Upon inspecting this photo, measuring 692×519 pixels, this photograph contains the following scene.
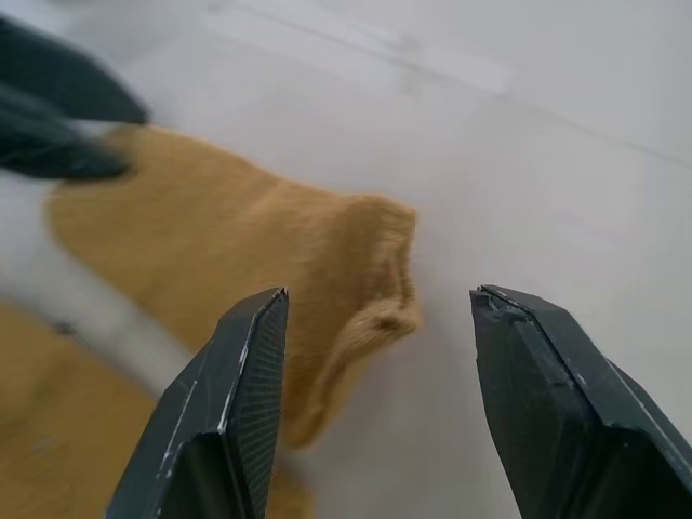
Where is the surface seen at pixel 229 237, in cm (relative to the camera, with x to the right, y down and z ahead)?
(-4.1, -0.8, 15.9)

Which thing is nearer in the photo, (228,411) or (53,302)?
(228,411)

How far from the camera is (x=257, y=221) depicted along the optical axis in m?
0.161

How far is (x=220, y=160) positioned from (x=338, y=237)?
0.240 ft

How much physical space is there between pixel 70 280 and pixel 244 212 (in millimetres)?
69

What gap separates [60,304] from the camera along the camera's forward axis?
153 millimetres

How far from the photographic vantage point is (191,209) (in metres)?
0.166

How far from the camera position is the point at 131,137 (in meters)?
0.180

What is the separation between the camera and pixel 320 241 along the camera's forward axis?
0.142 metres

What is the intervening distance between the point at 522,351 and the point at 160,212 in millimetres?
142

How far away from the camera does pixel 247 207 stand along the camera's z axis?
166 mm

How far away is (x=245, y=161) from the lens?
18.2 cm

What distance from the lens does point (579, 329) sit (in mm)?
71

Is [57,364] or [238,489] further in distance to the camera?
[57,364]

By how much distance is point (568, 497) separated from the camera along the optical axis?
62 mm

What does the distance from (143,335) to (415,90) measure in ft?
0.585

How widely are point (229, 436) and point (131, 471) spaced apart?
1.3 cm

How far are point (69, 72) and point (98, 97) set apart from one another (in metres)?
0.013

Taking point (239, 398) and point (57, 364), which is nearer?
point (239, 398)

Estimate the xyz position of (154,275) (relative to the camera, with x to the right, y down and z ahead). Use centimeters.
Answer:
(-7.0, 0.6, 15.9)

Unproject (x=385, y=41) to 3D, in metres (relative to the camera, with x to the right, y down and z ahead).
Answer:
(0.027, -0.130, 0.253)
